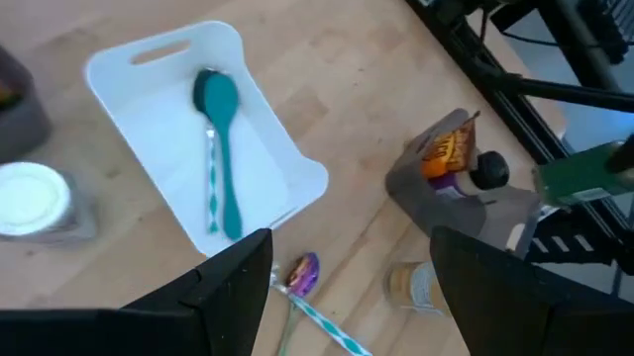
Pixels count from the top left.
Moving straight along its axis, the tool tip reaches the level of the white tray at [150, 110] after 238 millimeters.
Moving straight along its axis, the tool tip reaches the level of the white-lidded jar at [35, 199] after 79 millimeters.
Moving straight along its axis, the tool tip reaches the level of the teal spoon at [226, 158] after 237 millimeters.
The gripper, to aim squarely at the white tray at [150, 110], must move in the image up.
In the photo, the white-lidded jar at [35, 199] is found to the left of the gripper.
